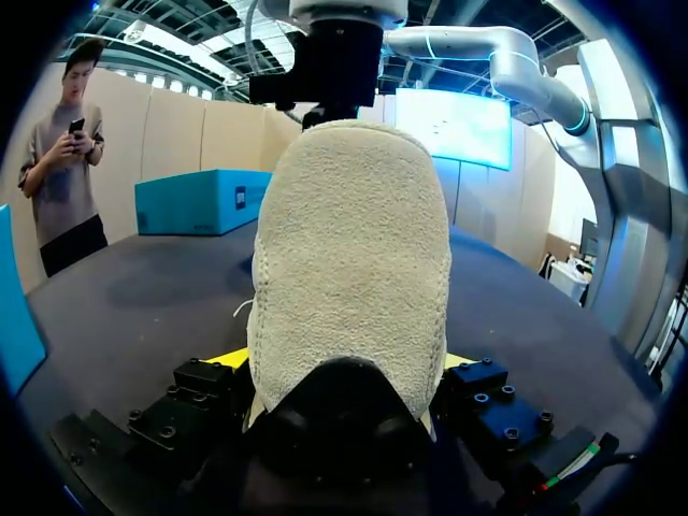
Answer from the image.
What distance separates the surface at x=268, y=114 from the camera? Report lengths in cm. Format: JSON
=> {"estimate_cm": 229.1}
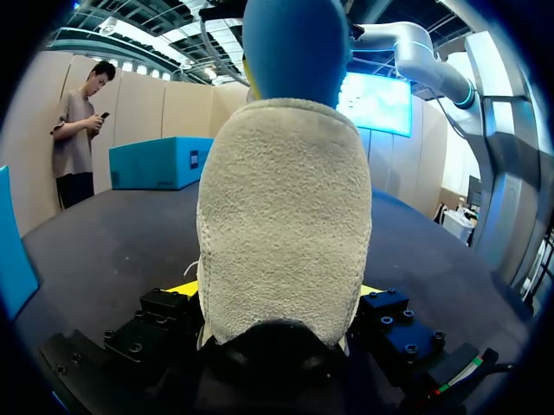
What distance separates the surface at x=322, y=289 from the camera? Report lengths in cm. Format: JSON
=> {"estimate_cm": 6.5}
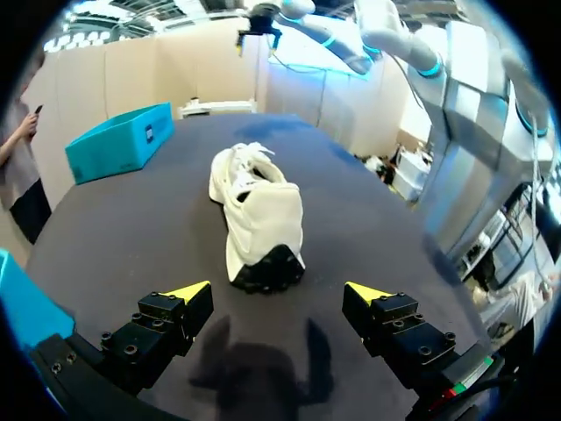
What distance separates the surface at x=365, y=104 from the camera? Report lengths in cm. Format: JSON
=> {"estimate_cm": 194.9}
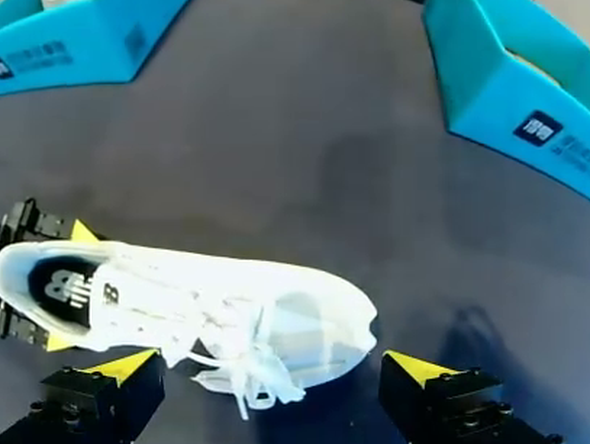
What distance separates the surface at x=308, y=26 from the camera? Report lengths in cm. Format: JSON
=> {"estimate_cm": 38.5}
